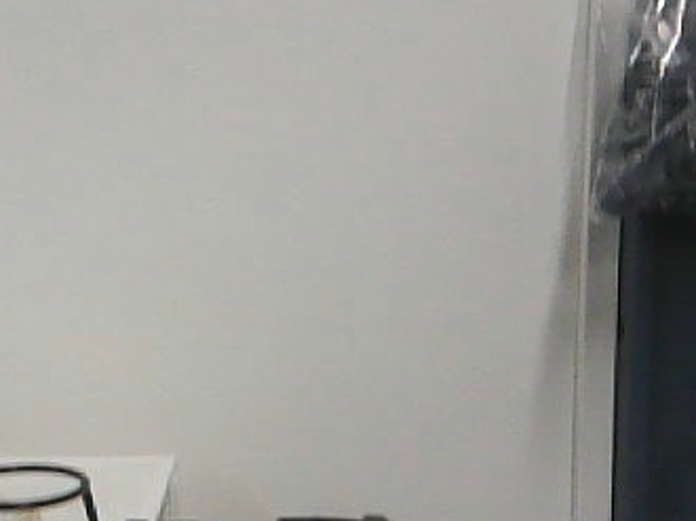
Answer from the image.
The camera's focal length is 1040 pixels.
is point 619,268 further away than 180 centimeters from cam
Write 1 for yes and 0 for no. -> 0
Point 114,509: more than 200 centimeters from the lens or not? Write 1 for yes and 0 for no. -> 0
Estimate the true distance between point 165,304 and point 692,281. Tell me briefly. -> Around 36.8 centimeters.
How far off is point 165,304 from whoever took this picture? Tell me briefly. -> 76.0 centimeters, roughly.
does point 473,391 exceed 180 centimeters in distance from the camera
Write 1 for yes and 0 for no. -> 0
